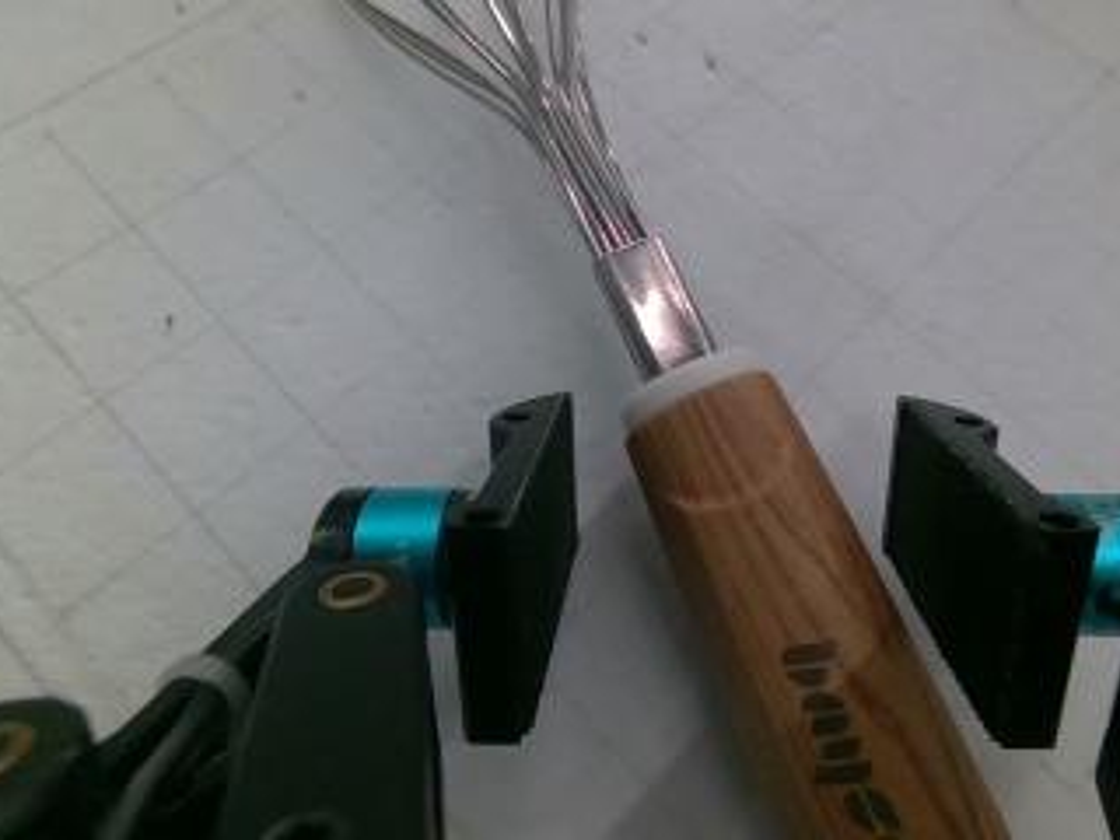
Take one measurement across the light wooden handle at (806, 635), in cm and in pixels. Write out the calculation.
Physical span ≈ 1.9 cm
Opposite edges: (722, 678), (888, 595)
Span in the image = sqrt((888 - 722)^2 + (678 - 595)^2) = 186 px
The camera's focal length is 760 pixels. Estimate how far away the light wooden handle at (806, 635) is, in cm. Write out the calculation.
Depth = focal length * physical span / span in the image = 760 * 1.9 / 186 = 7.8 cm
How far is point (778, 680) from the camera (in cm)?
7.5
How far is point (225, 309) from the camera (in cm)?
11.8
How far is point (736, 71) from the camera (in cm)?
14.7
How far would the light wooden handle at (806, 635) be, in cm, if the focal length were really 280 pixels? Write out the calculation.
Depth = focal length * physical span / span in the image = 280 * 1.9 / 186 = 2.9 cm
